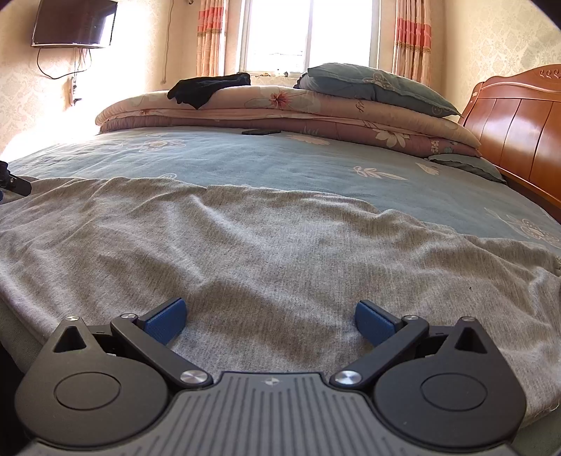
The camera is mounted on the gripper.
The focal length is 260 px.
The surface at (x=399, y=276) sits 174 millimeters from the camera.
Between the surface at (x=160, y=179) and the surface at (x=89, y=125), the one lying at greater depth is the surface at (x=89, y=125).
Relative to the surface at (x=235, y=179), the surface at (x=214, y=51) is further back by 1665 millimeters.
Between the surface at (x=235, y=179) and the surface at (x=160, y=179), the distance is 124 millimeters.
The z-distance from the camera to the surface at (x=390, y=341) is 68 millimeters.
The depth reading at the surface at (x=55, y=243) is 184 millimeters.
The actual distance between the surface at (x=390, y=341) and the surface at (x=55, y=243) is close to 267 millimeters.
